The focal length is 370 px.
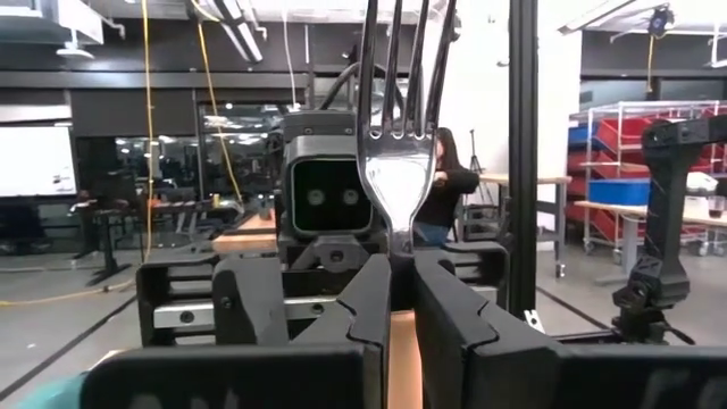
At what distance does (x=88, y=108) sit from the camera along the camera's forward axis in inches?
150.17

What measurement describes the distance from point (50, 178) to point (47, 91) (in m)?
0.937

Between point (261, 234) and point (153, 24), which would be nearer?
point (261, 234)

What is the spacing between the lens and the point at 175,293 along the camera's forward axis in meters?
0.179

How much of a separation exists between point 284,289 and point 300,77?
14.482ft

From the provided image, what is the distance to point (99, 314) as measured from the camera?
2923 mm

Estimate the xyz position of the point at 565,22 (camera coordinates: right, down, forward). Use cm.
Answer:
(229.6, -215.8, 422.3)

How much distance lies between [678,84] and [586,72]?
1.331 metres

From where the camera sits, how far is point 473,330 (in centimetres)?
6.5

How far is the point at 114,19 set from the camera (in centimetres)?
383.3

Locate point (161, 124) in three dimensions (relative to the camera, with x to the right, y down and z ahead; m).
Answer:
(-2.221, -0.904, 3.946)

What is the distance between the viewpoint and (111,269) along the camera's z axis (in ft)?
12.778

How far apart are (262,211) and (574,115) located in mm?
3737

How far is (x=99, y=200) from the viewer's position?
134.26 inches

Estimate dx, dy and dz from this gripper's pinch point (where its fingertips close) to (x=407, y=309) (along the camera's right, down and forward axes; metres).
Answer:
(0.001, 0.010, -0.004)

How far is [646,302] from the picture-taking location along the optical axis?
635 millimetres

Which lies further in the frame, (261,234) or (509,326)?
(261,234)

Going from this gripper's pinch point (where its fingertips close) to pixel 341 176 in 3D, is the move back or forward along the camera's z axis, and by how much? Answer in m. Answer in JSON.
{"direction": "forward", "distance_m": 0.085}

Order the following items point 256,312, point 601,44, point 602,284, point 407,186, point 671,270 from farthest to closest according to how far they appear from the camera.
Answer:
1. point 601,44
2. point 602,284
3. point 671,270
4. point 256,312
5. point 407,186

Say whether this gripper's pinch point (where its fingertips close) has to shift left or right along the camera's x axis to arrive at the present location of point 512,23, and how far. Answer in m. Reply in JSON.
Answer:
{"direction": "right", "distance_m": 0.210}

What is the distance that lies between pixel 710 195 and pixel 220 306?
3567 mm

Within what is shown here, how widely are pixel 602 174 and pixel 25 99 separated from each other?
616.8 cm

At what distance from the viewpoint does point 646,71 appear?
478.8cm

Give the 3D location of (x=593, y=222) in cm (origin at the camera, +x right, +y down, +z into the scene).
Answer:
(253.0, 15.7, 408.2)

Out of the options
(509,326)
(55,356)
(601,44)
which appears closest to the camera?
(509,326)

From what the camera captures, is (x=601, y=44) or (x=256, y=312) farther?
(x=601, y=44)

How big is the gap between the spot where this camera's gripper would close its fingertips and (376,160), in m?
0.034
